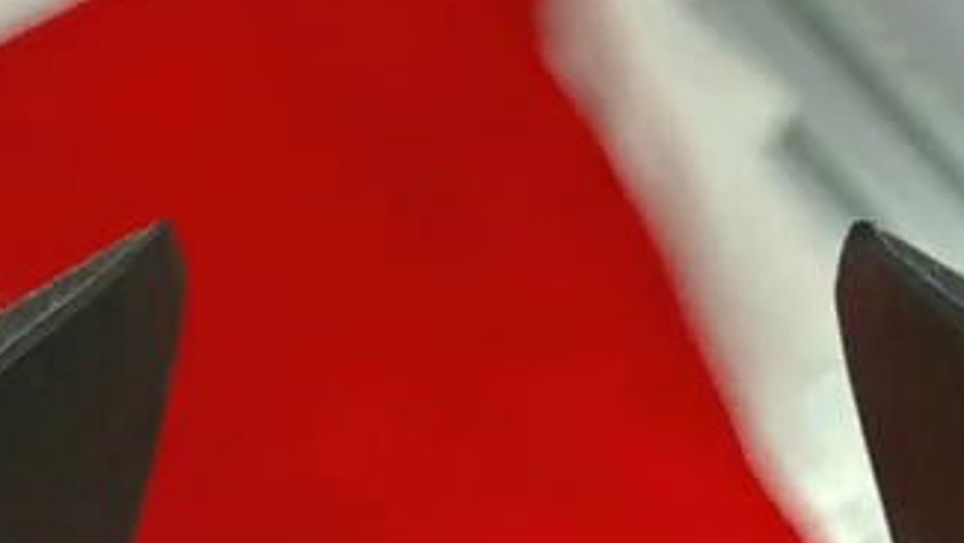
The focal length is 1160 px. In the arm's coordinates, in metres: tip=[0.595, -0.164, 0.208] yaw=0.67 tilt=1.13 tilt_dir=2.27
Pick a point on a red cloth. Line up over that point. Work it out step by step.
Red cloth: at (458, 499)
Where the gripper would land: (547, 338)
Error right in the picture ≈ -0.022 m
Error up in the picture ≈ -0.039 m
Picture right, in the arm's axes = (cos(yaw), sin(yaw)) = (cos(0.67), sin(0.67)) = (0.784, 0.621)
Picture up, in the arm's axes = (-sin(yaw), cos(yaw)) = (-0.621, 0.784)
Move = error right × picture right + error up × picture up = -0.022 × (0.784, 0.621) + (-0.039) × (-0.621, 0.784) = (0.007, -0.044) m
Target = tip + move = (0.595, -0.164) + (0.007, -0.044) = (0.602, -0.208) m
Distance to move = √(0.007² + (-0.044)²) = 0.045 m
Lined up before moving (within 0.02 m)? 0.045 ≥ 0.02, so no
